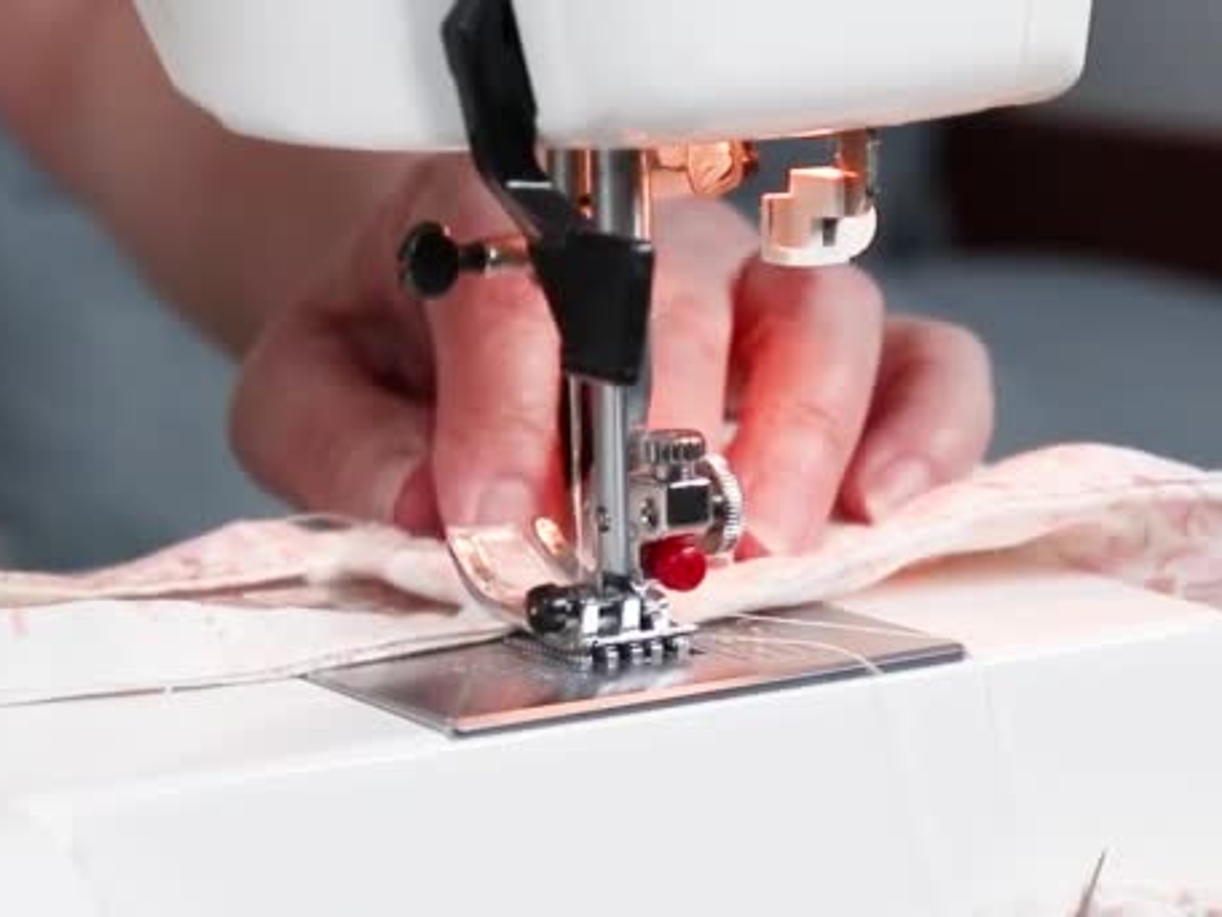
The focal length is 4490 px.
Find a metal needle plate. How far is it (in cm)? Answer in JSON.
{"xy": [641, 682], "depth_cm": 57.4}
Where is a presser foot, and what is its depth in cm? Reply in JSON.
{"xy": [604, 623], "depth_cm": 58.7}
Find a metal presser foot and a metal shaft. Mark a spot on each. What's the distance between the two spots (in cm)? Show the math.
Metal presser foot: at (663, 553), depth ≈ 59.2 cm
Metal shaft: at (604, 398), depth ≈ 58.5 cm
Gap in the image plane ≈ 2.2 cm
Depth gap = 59.2 − 58.5 = 0.7 cm
Total distance = √(gap in the image plane² + depth gap²) = √(2.2² + 0.7²) = 2.3 cm
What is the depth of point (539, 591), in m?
0.591
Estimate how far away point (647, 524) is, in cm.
58.9
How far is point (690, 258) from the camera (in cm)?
68.7
